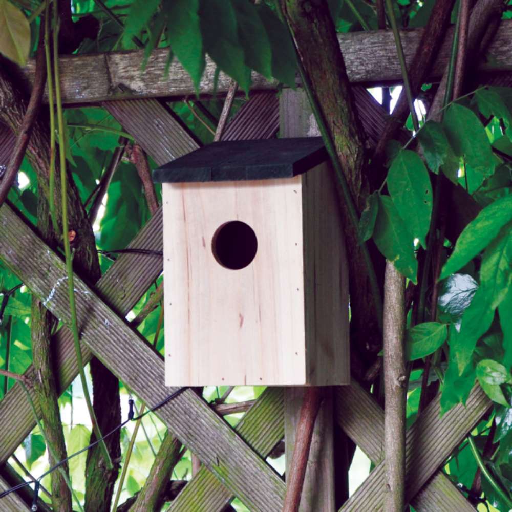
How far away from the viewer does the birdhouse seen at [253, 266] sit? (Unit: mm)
794
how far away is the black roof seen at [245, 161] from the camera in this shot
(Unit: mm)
792
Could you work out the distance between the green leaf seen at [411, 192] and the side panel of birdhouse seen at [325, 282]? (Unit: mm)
108
